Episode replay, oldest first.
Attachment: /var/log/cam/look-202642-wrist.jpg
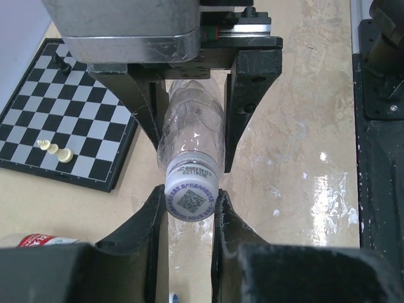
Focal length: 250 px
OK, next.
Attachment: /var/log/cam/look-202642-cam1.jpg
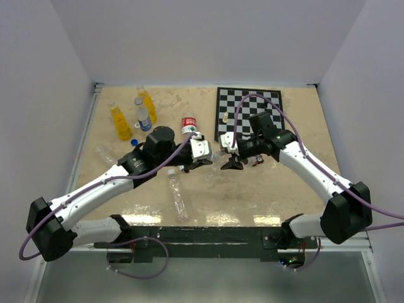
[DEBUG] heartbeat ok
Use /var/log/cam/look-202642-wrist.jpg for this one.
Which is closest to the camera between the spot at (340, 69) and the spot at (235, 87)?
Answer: The spot at (235, 87), I think.
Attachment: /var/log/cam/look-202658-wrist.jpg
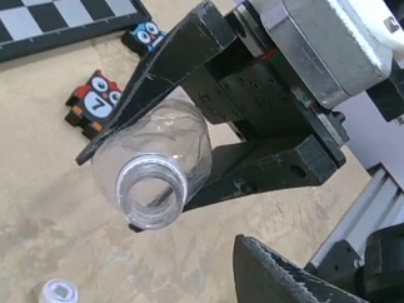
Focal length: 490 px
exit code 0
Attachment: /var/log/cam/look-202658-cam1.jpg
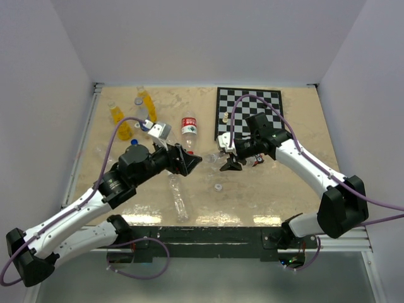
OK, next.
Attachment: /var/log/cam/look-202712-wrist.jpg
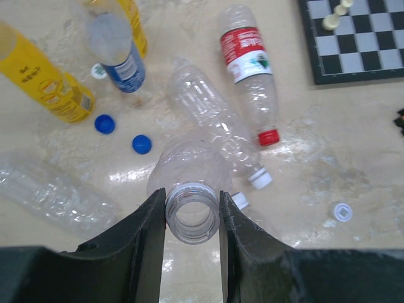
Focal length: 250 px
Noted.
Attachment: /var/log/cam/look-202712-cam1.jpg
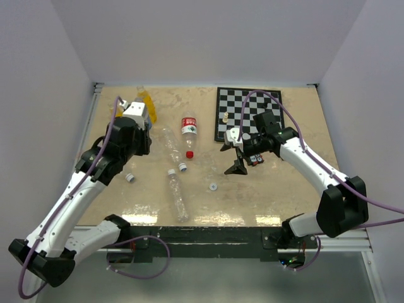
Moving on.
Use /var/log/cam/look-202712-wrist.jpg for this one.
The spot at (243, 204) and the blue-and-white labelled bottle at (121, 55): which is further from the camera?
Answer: The spot at (243, 204), I'd say.
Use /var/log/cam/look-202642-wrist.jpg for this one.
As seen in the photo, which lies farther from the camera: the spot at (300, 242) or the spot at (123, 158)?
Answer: The spot at (123, 158) is more distant.
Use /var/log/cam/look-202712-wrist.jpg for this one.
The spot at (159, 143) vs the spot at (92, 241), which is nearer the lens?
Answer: Should be the spot at (92, 241).
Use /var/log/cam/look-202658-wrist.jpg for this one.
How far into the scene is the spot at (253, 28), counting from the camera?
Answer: I'd estimate 21.8 cm.
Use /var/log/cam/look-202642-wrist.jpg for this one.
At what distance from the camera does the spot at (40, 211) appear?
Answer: Its depth is about 42.7 cm.
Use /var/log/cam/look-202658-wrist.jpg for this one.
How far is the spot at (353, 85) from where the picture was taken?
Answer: Estimated at 17.6 cm.
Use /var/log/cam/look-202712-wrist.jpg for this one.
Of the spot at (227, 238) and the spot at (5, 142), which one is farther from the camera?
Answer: The spot at (5, 142) sits farther back.
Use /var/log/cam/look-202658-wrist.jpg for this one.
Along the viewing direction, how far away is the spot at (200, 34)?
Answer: The depth is 21.4 cm.
